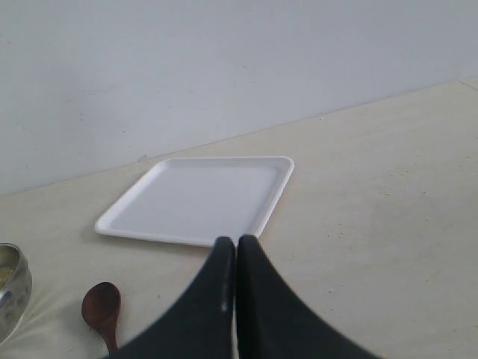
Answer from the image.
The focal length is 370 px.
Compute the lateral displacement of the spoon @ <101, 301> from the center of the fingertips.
14.0 centimeters to the left.
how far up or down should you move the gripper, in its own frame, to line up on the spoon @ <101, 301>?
20.0 centimeters down.
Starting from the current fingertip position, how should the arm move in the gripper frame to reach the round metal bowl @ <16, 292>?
23.2 centimeters to the left, 19.3 centimeters down and 22.4 centimeters forward.
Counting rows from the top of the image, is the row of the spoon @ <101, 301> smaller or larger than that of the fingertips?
Larger.
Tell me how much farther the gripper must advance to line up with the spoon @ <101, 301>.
21.7 centimeters.
